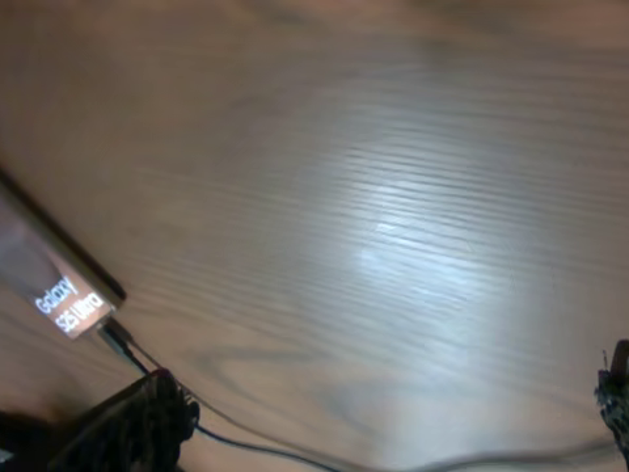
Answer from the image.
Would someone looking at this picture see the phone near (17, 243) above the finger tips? Yes.
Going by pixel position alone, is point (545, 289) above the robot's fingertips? Yes.
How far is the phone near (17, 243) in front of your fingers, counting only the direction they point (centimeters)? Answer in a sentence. Projected onto the approach axis, the distance from the fingertips to the phone near (17, 243) comes to 16.7 centimeters.
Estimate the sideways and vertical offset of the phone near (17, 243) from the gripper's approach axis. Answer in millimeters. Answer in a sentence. In the gripper's own frame, pointing the fingers straight at the phone near (17, 243) calls for a shift of 230 millimeters left and 45 millimeters down.
